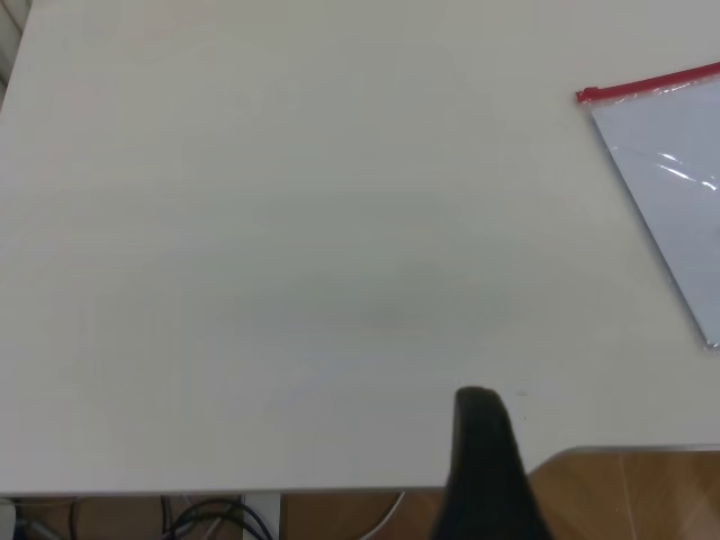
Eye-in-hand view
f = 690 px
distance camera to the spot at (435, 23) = 62.0 cm.
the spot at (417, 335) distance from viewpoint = 48.7 cm.
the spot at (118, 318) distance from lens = 49.4 cm.
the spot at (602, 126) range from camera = 56.6 cm.
